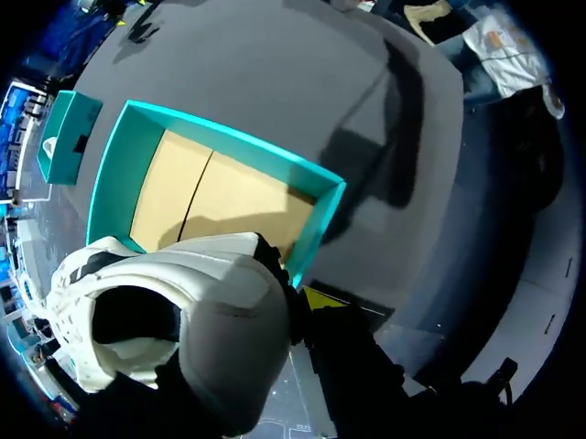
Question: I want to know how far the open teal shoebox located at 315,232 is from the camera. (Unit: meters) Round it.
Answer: Approx. 0.21 m

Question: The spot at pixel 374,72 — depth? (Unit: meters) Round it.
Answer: Approx. 0.31 m

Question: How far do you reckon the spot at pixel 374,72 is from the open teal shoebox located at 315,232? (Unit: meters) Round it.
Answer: Approx. 0.40 m

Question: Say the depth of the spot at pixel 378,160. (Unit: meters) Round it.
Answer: Approx. 0.33 m

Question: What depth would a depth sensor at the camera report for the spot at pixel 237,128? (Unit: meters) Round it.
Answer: Approx. 0.34 m

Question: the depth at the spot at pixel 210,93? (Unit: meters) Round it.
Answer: Approx. 0.33 m

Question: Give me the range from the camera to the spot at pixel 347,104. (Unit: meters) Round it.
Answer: Approx. 0.32 m

